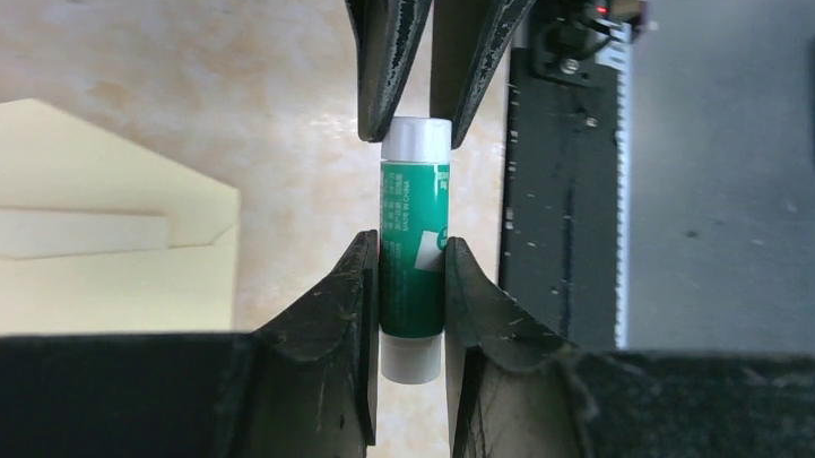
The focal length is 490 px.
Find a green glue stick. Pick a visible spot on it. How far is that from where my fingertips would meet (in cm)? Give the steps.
Where the fingertips would meet: at (411, 250), depth ≈ 14.9 cm
Green glue stick: at (415, 149), depth ≈ 12.8 cm
Forward = object depth - fingertip depth = 12.8 - 14.9 = -2.1 cm
Right of the fingertips ≈ 0.1 cm
Down from the fingertips ≈ -2.9 cm
Total distance = √(forward² + right² + down²) = √((-2.1)² + 0.1² + (-2.9)²) = 3.6 cm
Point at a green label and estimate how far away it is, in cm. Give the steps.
Location: (415, 183)
Edge pixels: (411, 337), (415, 164)
Size in the image = √((415 - 411)² + (337 - 164)²) = 173 px
Real size ≈ 4.7 cm
Distance = focal length · real size / size in the image = 490 · 4.7 / 173 = 13.3 cm
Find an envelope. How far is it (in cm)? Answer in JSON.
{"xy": [81, 232], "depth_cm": 27.1}
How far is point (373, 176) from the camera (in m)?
0.348
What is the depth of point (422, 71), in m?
0.376
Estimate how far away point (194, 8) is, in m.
0.310
